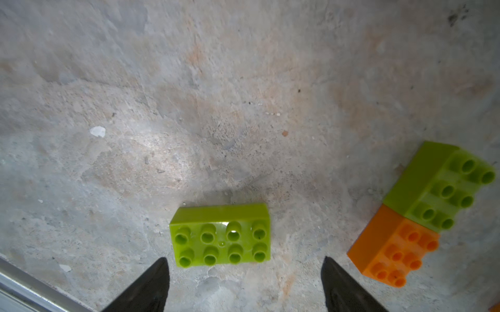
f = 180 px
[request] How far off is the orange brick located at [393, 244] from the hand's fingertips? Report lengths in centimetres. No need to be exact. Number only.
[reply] 11
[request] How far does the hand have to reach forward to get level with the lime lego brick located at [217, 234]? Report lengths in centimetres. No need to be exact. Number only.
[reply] 2
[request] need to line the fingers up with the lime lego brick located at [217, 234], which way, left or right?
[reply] left
